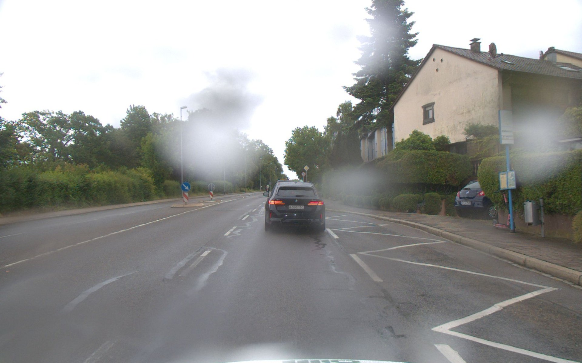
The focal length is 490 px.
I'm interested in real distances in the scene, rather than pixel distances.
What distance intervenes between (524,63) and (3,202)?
98.8 feet

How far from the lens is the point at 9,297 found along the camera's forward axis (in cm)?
637

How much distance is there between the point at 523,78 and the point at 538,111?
2.26 m

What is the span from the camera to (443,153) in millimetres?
24450

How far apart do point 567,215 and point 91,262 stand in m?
10.8

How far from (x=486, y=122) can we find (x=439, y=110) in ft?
14.1

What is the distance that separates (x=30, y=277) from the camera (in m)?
7.67

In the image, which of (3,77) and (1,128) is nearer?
(3,77)

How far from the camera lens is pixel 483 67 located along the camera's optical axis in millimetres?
27006

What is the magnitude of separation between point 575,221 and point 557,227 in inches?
50.1

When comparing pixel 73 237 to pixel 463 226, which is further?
pixel 463 226

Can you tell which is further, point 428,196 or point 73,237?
point 428,196

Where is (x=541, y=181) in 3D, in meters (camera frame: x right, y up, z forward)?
(6.20, -0.07, 12.33)

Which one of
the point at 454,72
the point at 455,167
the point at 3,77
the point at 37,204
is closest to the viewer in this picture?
the point at 3,77

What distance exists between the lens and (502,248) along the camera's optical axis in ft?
35.2

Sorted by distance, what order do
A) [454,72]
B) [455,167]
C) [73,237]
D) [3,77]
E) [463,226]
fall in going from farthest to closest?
[454,72] → [455,167] → [3,77] → [463,226] → [73,237]

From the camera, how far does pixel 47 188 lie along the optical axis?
91.9ft

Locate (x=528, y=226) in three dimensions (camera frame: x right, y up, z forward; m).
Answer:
(6.58, -1.30, 13.83)

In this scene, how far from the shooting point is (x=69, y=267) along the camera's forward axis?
8703 mm

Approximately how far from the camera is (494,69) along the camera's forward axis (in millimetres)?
26261

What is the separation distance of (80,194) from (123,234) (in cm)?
2082

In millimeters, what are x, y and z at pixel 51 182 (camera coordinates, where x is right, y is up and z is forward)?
(-14313, -230, 28630)

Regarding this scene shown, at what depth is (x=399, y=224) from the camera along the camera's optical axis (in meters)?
18.3
